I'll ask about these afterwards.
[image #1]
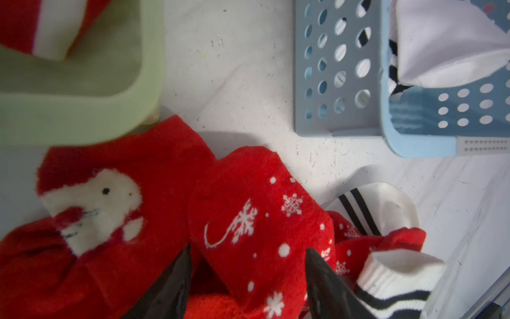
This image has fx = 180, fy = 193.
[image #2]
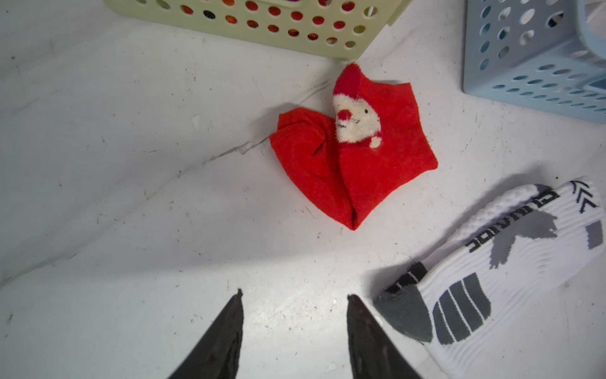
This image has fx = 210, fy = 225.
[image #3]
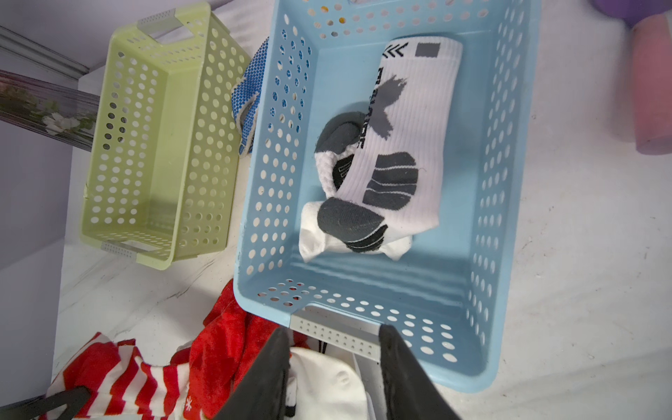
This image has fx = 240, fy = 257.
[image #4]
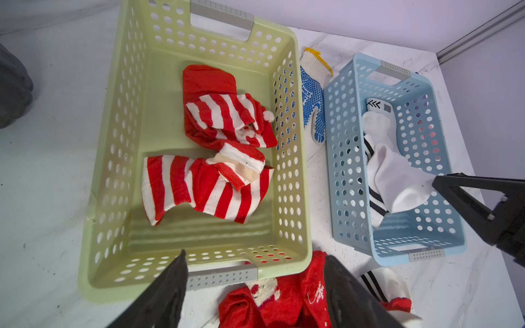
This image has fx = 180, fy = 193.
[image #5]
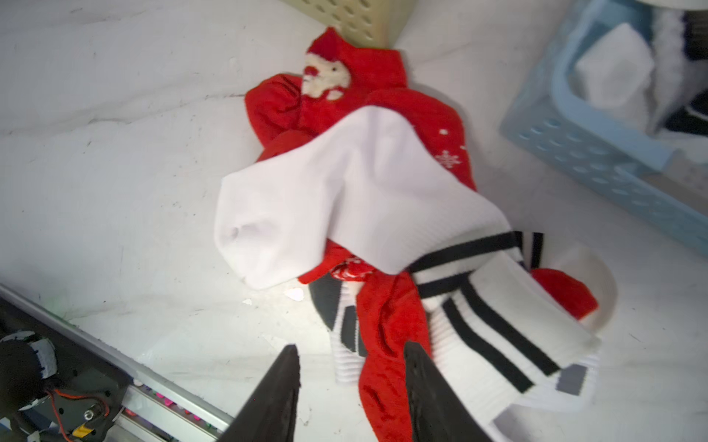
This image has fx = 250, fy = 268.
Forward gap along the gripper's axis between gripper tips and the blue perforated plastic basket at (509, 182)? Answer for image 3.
approximately 7.8 centimeters
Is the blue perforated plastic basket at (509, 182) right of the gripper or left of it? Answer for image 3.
right
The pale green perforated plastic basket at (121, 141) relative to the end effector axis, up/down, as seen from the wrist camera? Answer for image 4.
up by 1.7 centimeters
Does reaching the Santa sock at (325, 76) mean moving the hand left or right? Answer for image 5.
left
